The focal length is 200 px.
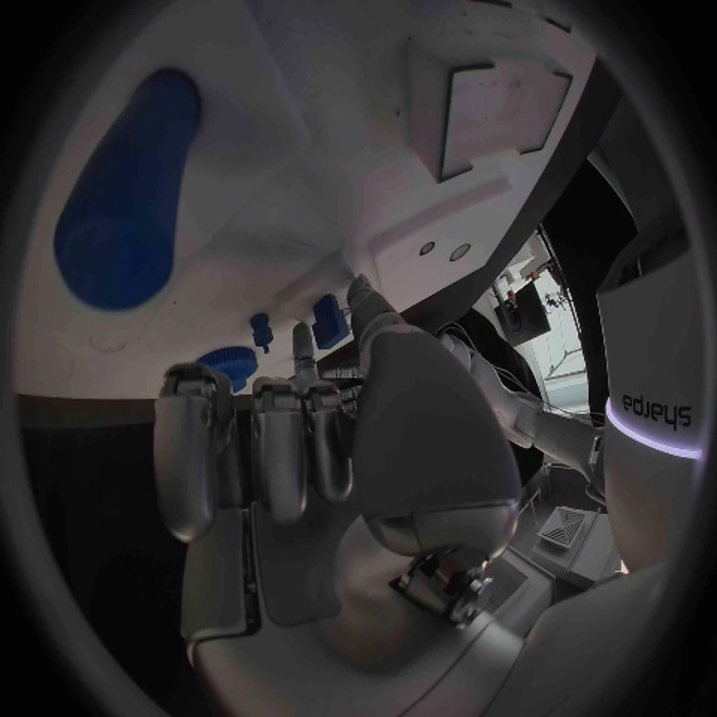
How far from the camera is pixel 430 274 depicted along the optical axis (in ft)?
0.607

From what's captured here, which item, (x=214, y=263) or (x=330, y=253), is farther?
(x=330, y=253)

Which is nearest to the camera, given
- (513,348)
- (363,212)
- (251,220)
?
(251,220)

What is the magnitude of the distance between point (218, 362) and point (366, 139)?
15.1cm

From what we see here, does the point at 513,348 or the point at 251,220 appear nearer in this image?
the point at 251,220

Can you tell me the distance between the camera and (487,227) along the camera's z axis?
0.139 meters

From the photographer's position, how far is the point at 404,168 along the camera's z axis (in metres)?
0.076

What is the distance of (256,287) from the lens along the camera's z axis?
0.105 meters

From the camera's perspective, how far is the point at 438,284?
22.5 centimetres

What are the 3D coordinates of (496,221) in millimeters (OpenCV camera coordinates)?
(126, -96, 136)

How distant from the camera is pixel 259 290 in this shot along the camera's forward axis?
10.9 centimetres

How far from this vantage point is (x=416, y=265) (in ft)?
0.503

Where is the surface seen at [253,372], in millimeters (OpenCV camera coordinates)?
(-94, 11, 172)

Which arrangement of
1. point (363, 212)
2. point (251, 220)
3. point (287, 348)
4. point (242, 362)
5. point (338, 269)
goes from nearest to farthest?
1. point (251, 220)
2. point (363, 212)
3. point (338, 269)
4. point (242, 362)
5. point (287, 348)

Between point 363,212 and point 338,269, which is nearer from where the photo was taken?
point 363,212

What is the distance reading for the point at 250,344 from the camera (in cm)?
15.7

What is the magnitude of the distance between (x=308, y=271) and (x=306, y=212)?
38 mm

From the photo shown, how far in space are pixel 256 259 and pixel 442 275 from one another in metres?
0.190

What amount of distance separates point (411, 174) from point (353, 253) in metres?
0.052

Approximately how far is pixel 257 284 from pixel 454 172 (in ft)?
0.352

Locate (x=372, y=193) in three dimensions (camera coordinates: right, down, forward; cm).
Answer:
(0.9, -6.3, 8.4)

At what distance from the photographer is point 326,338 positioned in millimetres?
132
